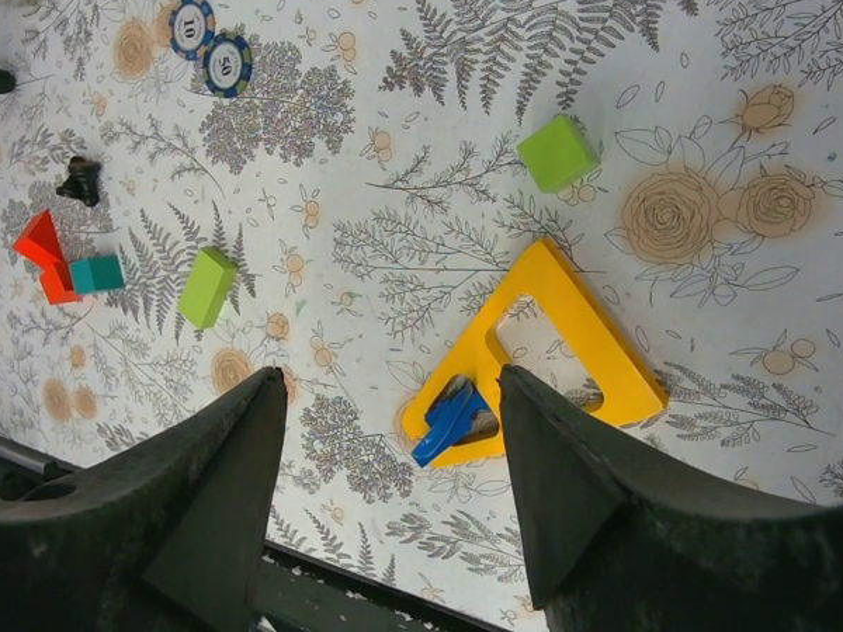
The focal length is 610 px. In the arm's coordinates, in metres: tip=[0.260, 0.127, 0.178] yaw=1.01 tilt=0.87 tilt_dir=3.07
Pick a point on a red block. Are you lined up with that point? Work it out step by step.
Red block: pixel (40, 246)
Where the gripper would land if lowered vertically: (561, 299)
Offset right in the picture ≈ -0.410 m
Offset up in the picture ≈ 0.020 m
Picture right, in the arm's axes = (cos(yaw), sin(yaw)) = (cos(1.01), sin(1.01)) = (0.532, 0.847)
Picture up, in the arm's axes = (-sin(yaw), cos(yaw)) = (-0.847, 0.532)
Move = offset right × picture right + offset up × picture up = -0.410 × (0.532, 0.847) + 0.020 × (-0.847, 0.532) = (-0.235, -0.337) m
New position = tip + move = (0.260, 0.127) + (-0.235, -0.337) = (0.025, -0.210) m
Length of the move = √((-0.235)² + (-0.337)²) = 0.411 m
Lined up (within 0.02 m)? 0.411 ≥ 0.02, so no
